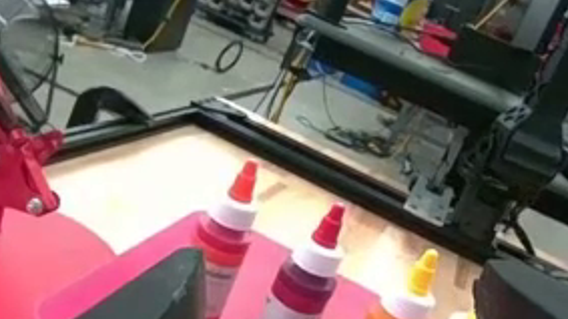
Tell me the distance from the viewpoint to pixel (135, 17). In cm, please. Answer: 375.6 centimeters
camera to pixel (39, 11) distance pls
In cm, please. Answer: 287.7 centimeters
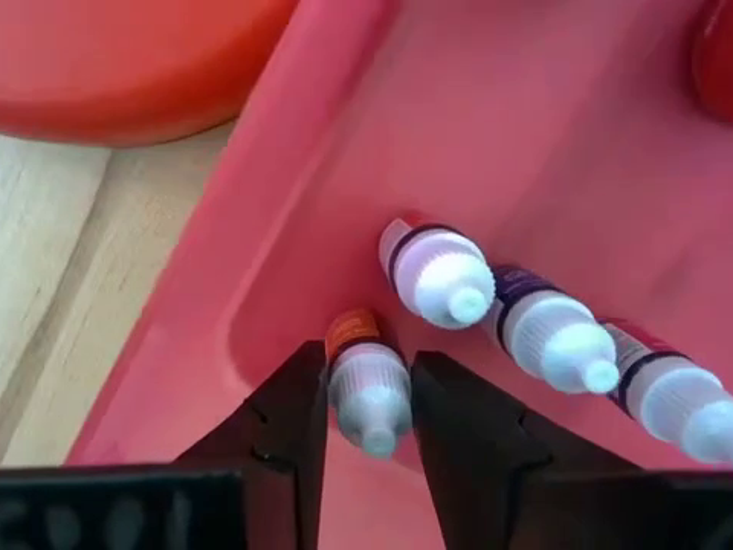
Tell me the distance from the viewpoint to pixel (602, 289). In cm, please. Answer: 13.5 centimeters
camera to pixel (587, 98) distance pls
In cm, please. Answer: 12.3 centimeters
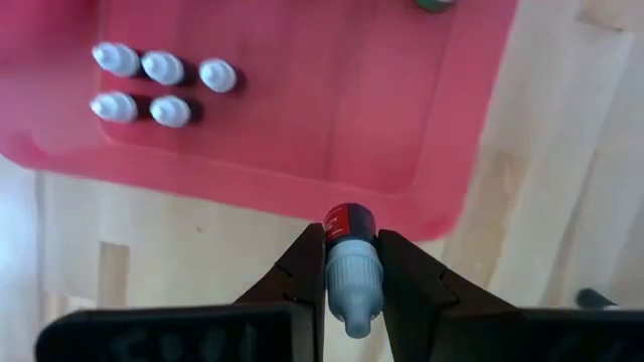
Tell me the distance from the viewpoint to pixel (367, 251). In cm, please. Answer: 8.9 centimeters
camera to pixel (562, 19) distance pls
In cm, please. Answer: 21.5 centimeters
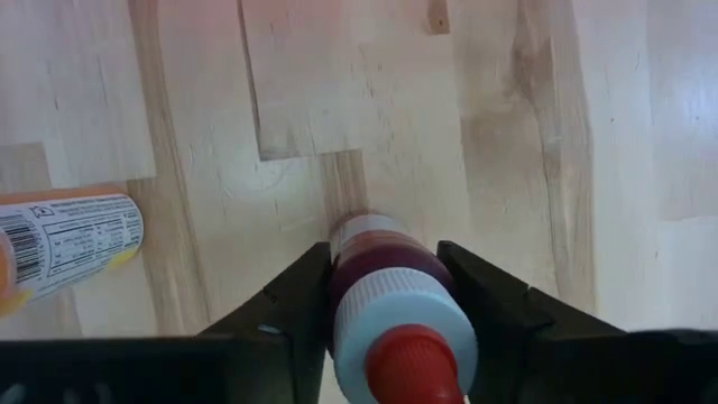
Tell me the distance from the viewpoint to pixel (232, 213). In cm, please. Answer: 15.5 centimeters
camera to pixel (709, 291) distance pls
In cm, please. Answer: 17.0 centimeters
